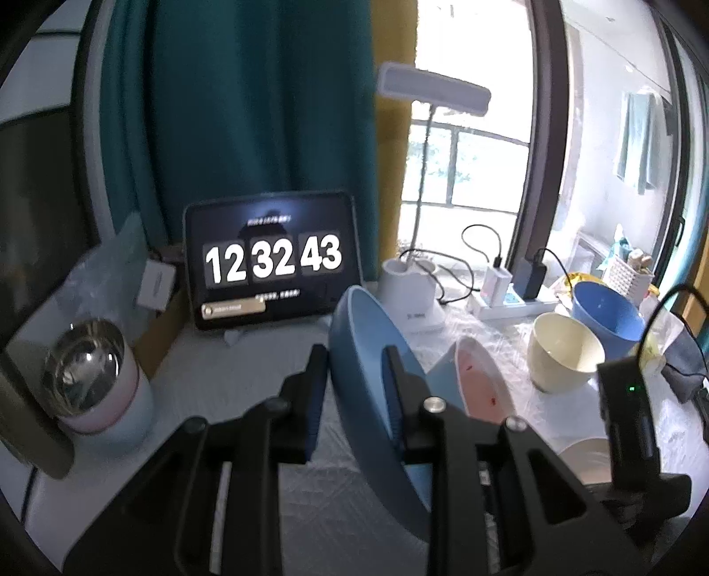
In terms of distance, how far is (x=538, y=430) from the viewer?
22.6 centimetres

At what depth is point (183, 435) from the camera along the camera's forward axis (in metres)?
0.060

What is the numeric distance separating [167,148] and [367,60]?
321 mm

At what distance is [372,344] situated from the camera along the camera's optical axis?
15.7 centimetres

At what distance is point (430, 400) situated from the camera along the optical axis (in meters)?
0.079

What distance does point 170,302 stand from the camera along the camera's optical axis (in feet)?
0.966

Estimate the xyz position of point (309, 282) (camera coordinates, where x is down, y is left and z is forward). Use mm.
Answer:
(-5, 60, 376)

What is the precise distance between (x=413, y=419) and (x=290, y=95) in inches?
15.89

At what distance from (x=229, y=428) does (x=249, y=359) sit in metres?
0.266

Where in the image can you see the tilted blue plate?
(364, 354)

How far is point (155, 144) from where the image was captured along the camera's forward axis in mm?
309

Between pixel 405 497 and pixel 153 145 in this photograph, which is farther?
pixel 153 145

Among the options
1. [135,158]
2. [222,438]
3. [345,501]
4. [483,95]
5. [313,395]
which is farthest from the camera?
[135,158]

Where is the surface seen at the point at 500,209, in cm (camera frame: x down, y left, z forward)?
(-62.2, -121.2, 193.5)

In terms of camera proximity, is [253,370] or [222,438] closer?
[222,438]

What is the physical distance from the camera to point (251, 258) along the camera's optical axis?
1.146 feet

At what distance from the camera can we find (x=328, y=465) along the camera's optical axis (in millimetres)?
210

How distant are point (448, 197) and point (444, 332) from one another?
1.762m
